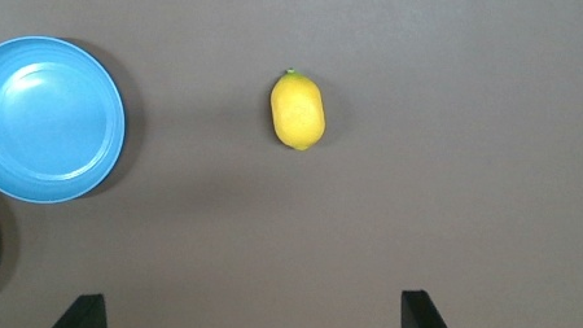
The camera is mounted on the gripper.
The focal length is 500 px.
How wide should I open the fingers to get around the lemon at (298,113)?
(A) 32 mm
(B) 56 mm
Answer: (B)
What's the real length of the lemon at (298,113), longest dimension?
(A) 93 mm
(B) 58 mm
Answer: (A)
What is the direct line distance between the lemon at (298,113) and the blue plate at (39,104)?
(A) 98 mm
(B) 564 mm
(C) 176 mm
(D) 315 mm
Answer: (D)
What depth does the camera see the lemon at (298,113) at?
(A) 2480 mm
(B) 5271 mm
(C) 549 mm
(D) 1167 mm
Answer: (C)
